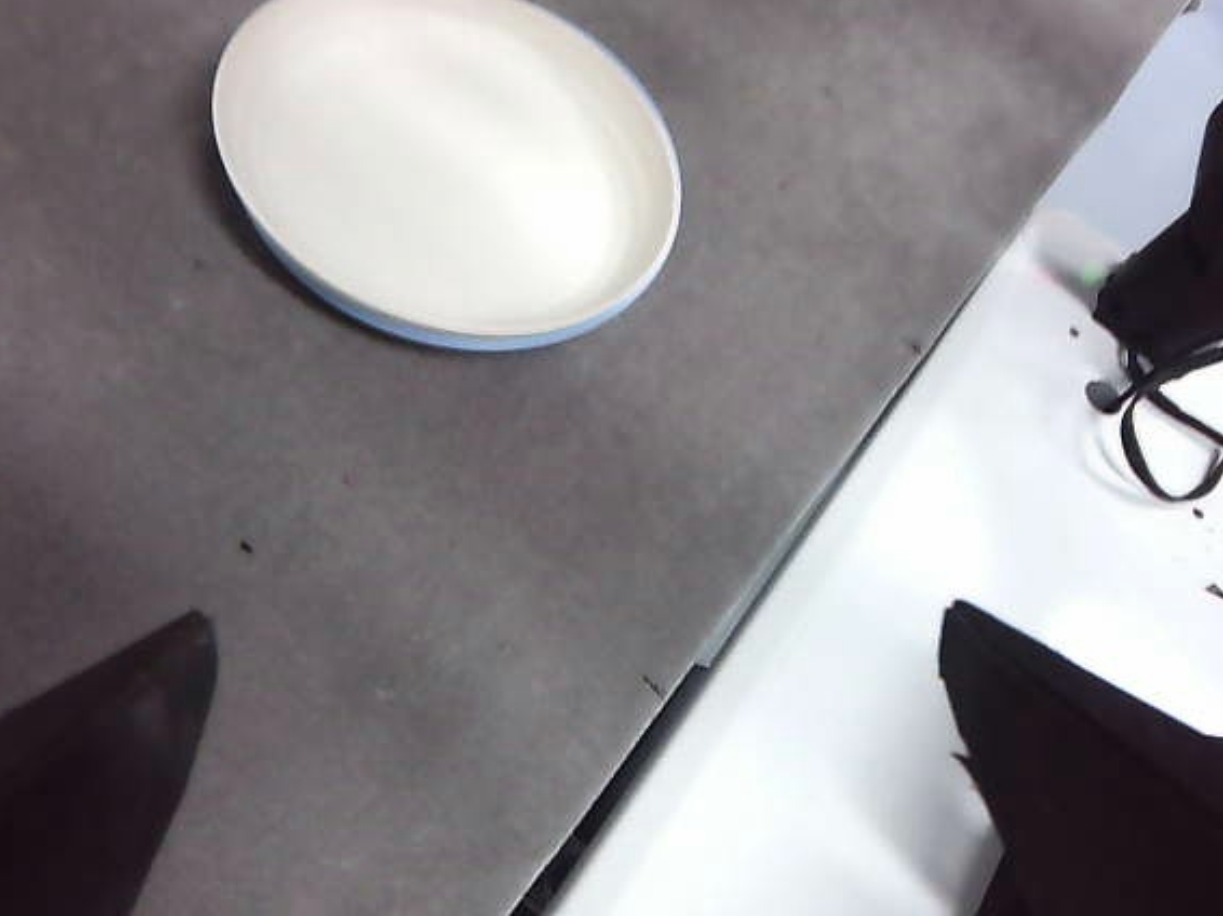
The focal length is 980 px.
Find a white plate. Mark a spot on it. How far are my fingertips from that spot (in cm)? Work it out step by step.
Where the fingertips would meet: pixel (590, 634), depth ≈ 12.3 cm
White plate: pixel (439, 150), depth ≈ 45.2 cm
Ahead = object depth − fingertip depth = 45.2 − 12.3 = 32.9 cm
Right of the fingertips ≈ -6.7 cm
Down from the fingertips ≈ -14.4 cm
Straight-line distance = √(ahead² + right² + down²) = √(32.9² + (-6.7)² + (-14.4)²) = 36.5 cm
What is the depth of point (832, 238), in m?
0.501
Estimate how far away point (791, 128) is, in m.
0.530
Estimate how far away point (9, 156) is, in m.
0.401
